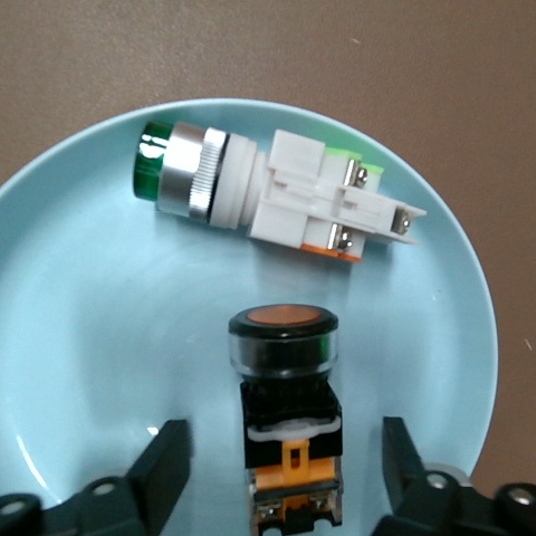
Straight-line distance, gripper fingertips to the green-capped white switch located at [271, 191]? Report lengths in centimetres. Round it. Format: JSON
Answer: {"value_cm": 10}
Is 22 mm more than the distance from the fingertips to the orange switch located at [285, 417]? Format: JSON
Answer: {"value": false}
